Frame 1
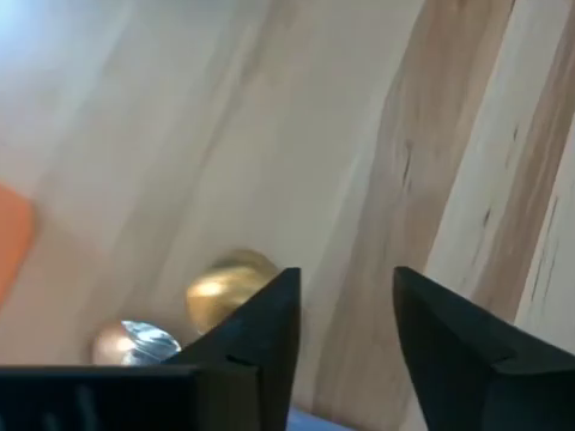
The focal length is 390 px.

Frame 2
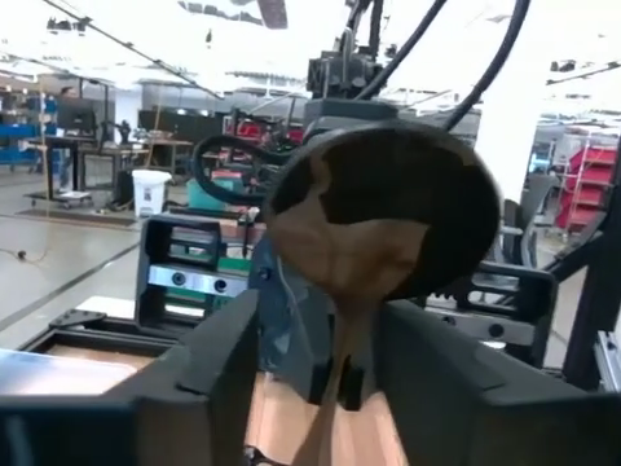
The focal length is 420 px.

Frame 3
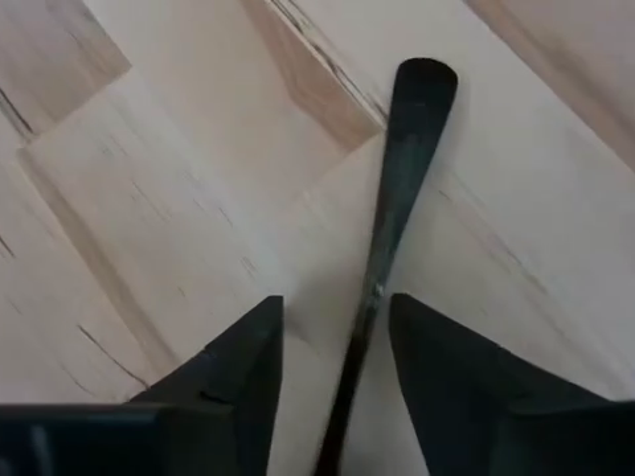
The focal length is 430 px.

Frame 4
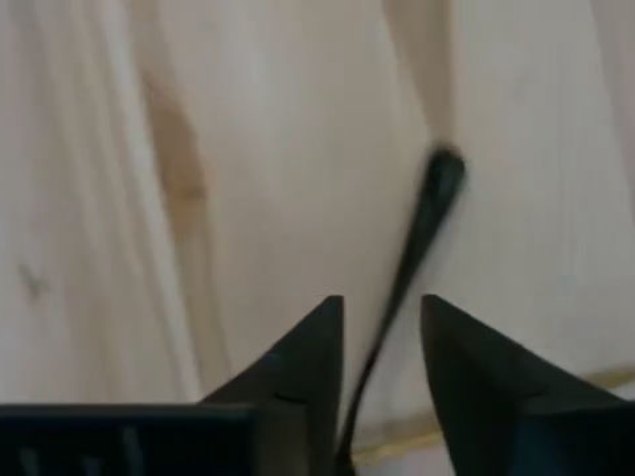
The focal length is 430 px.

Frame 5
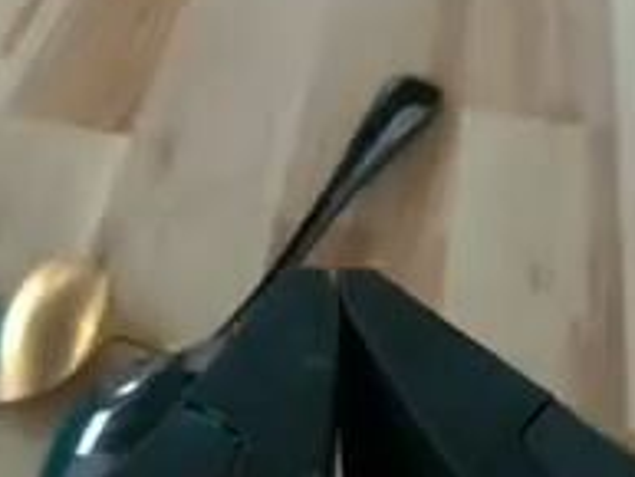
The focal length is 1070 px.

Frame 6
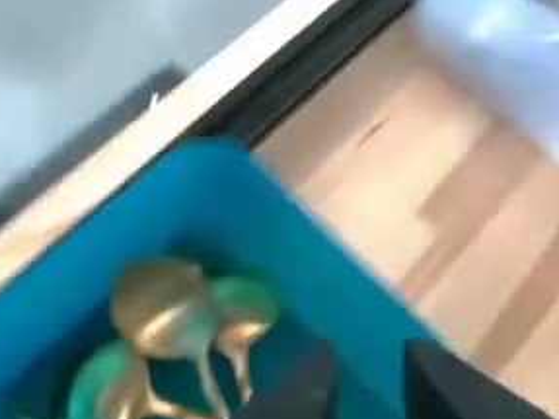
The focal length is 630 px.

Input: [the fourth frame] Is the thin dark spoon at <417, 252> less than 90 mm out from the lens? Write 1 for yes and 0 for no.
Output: 0
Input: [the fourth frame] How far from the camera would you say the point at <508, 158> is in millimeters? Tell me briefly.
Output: Looks like 161 mm.
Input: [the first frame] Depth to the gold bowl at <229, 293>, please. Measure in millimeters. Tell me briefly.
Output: Roughly 169 mm.
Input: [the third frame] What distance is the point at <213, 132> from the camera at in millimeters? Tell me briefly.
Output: 112 mm from the camera.
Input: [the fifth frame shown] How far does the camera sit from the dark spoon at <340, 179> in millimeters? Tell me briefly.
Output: 287 mm from the camera.
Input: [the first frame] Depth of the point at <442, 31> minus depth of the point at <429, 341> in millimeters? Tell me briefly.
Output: Around 116 mm deeper.
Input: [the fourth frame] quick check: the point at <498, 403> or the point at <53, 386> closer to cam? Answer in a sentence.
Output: The point at <498, 403> is closer.
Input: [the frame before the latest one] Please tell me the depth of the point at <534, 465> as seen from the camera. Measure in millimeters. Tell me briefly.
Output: Approximately 68 mm.
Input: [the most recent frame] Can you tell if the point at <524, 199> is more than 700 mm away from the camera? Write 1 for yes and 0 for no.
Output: 0
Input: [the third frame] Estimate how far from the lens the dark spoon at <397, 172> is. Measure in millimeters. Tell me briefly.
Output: Depth: 100 mm.
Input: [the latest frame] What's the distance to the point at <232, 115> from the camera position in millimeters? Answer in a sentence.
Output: It's about 266 mm away.
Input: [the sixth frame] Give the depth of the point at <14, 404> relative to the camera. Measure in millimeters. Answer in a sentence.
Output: I'd say 213 mm.
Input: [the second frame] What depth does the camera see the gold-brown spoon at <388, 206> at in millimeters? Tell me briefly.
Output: Estimated at 91 mm.
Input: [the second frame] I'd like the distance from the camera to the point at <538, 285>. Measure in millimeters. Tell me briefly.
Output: Maybe 206 mm.
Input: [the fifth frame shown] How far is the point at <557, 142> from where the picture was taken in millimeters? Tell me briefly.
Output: Estimated at 302 mm.
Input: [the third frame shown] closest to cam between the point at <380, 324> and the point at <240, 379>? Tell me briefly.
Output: Should be the point at <240, 379>.
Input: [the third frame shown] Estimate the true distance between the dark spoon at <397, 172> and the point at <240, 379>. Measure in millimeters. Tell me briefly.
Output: Somewhere around 60 mm.
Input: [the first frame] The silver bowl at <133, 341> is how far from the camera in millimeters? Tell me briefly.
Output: Close to 168 mm.
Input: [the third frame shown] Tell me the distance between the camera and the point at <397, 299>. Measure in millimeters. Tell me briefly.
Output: 102 mm, roughly.
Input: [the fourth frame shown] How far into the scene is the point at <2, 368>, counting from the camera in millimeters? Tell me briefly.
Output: Maybe 157 mm.
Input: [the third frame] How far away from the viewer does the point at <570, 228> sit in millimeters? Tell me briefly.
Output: About 105 mm from the camera.
